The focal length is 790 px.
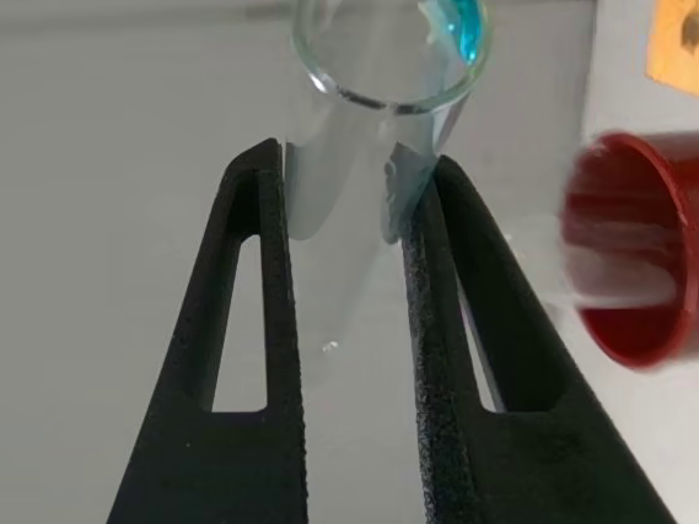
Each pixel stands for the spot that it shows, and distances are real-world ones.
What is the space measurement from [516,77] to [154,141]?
208 millimetres

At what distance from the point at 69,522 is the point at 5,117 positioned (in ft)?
0.92

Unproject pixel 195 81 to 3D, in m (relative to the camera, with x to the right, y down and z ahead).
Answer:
(-0.082, -0.096, 0.412)

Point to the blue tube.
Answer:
(383, 77)

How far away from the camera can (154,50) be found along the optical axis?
0.40 m

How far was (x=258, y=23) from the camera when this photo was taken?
1.330 ft

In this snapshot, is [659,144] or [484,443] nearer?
[484,443]

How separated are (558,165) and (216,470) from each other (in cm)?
44.0

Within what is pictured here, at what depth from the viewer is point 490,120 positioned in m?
0.46

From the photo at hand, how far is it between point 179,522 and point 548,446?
1.42 inches

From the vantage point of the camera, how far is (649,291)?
1.000ft

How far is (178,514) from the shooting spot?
0.07m

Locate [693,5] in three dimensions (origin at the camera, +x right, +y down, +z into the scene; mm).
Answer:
(99, -74, 232)

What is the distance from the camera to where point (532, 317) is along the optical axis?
3.79 inches

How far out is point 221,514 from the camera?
74mm

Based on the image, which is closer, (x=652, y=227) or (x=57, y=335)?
(x=652, y=227)

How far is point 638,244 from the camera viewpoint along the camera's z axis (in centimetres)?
31.1

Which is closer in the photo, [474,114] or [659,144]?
[659,144]
